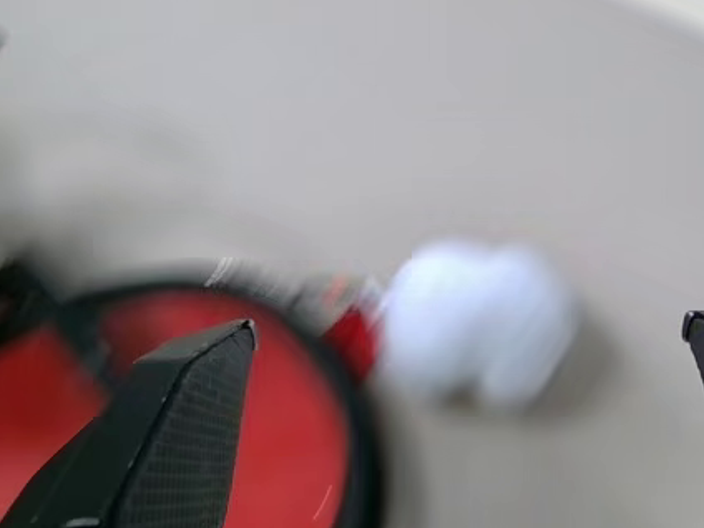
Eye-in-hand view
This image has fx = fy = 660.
Find a pom-pom. Give the pixel, then the depth in millimeters.
x=474, y=322, 217 millimetres
